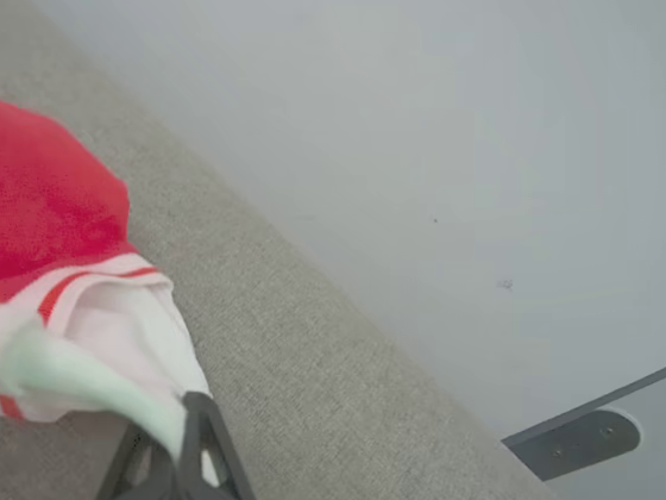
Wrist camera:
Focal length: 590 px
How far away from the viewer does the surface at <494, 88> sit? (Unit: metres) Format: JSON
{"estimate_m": 0.364}
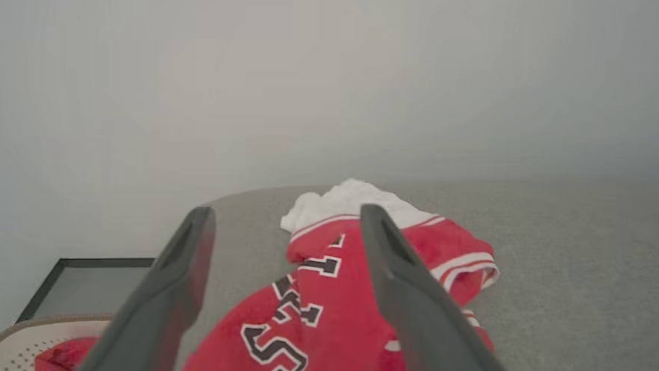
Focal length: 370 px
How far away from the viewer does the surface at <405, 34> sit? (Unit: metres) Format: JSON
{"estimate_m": 0.433}
